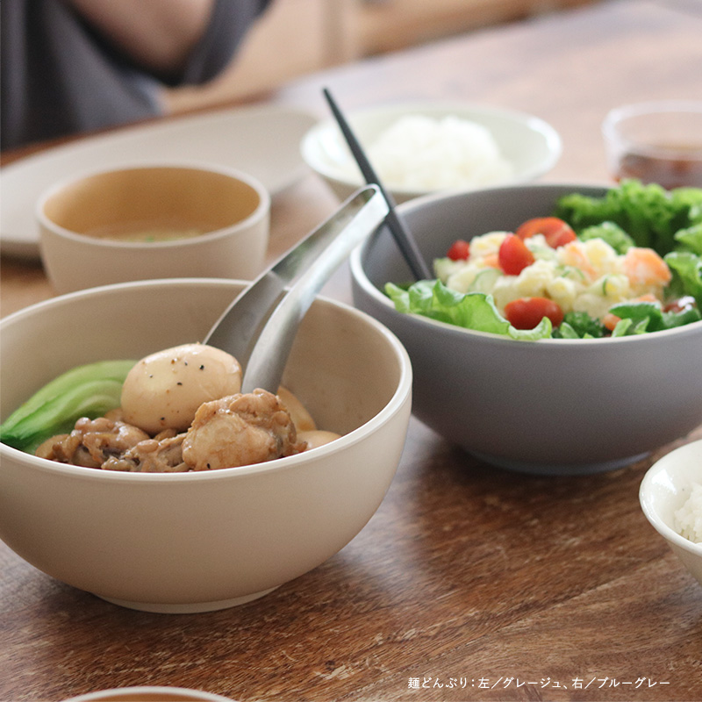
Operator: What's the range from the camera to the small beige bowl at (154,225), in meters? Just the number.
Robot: 0.689
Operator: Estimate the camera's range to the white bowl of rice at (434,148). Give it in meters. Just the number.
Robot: 0.780
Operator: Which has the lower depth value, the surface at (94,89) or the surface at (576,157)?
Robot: surface at (576,157)
